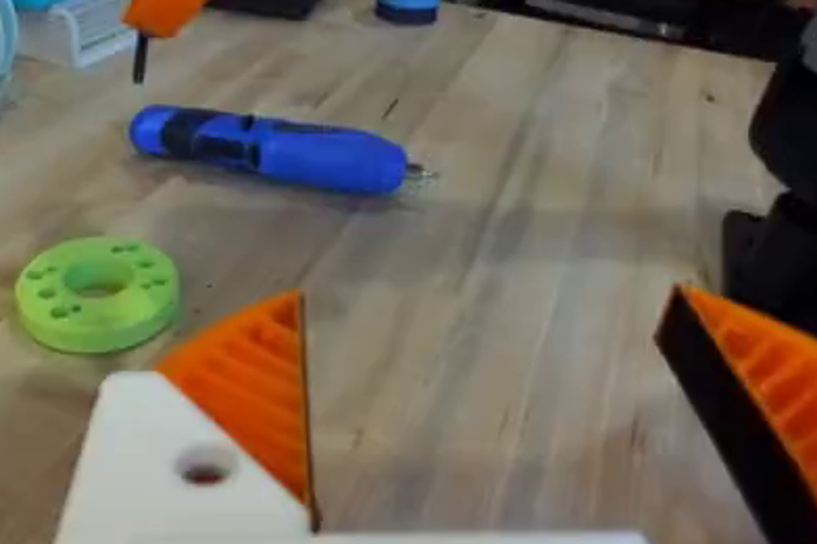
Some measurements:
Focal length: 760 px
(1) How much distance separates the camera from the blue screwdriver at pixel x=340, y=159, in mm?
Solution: 531 mm
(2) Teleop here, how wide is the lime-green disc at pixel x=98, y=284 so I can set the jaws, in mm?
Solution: 87 mm
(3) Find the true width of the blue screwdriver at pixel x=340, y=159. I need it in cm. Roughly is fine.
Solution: 4 cm
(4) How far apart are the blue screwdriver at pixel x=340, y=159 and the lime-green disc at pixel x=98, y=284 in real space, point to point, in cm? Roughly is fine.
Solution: 19 cm
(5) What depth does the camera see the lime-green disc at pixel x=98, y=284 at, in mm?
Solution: 449 mm
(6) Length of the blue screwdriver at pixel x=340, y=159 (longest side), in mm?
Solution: 229 mm
